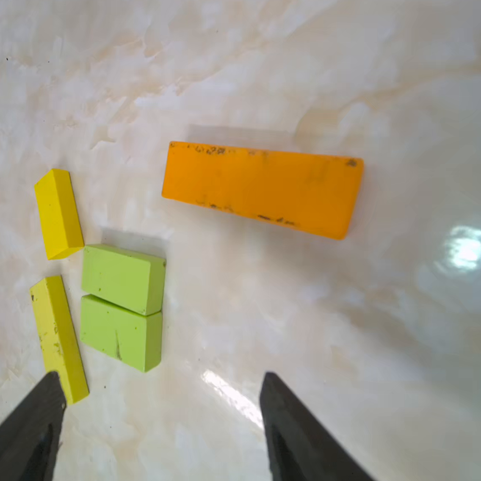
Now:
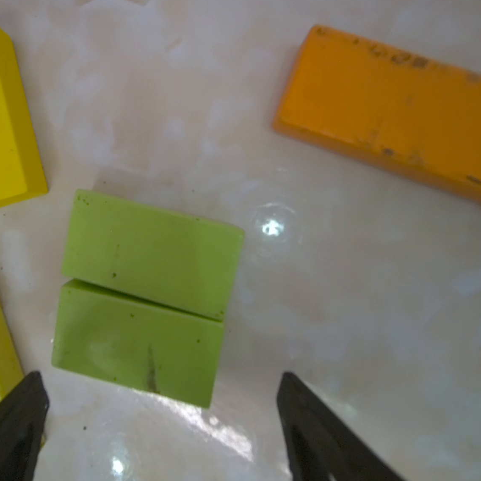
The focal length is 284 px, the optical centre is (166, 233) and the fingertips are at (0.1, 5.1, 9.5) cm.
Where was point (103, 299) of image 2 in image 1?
[96, 303]
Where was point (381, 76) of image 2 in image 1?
[203, 162]
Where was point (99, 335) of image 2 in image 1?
[94, 324]
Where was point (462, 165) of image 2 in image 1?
[255, 208]
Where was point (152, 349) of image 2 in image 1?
[117, 332]
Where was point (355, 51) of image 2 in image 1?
[188, 151]
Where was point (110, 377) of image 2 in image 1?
[101, 348]
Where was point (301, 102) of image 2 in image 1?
[168, 185]
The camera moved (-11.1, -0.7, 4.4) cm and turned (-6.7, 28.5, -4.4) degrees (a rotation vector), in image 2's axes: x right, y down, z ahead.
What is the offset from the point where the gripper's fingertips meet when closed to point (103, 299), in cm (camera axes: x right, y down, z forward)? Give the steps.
Match in image 1: (96, 303)
Lens distortion: small
Without the rotation = (96, 303) rotated by (6.7, -28.5, 4.4) degrees = (-94, 270)
Disparity in x = -94 - 103 = -197 px
Pixels from centre = -94 - 166 = -260 px
Depth = (focal length × move right - pixels from centre × move ahead) / disparity = (284 × (-11.1) - (-260) × 4.4) / (-197) = (-3152.4 - (-1144)) / (-197) = -2008.4 / (-197) = 10.2 cm
Right of the camera ≈ -2.3 cm
Down from the camera ≈ 2.2 cm
From the fingertips = (right, down, depth) - fingertips = (-2.3, 2.2, 10.2) - (0.1, 5.1, 9.5) = (-2.4, -2.9, 0.7) cm
Between the fingers? no
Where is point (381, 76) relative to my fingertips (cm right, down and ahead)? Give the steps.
Match in image 1: (203, 162)
Lens distortion: small
Without the rotation = (203, 162) rotated by (6.7, -28.5, 4.4) degrees = (63, 117)
Disparity in x = 63 - 381 = -318 px
Pixels from centre = 63 - 166 = -103 px
Depth = (focal length × move right - pixels from centre × move ahead) / disparity = (284 × (-11.1) - (-103) × 4.4) / (-318) = (-3152.4 - (-453.2)) / (-318) = -2699.2 / (-318) = 8.5 cm
Right of the camera ≈ 6.5 cm
Down from the camera ≈ -4.4 cm
From the fingertips = (right, down, depth) - fingertips = (6.5, -4.4, 8.5) - (0.1, 5.1, 9.5) = (6.4, -9.5, -1.0) cm
Between the fingers? no
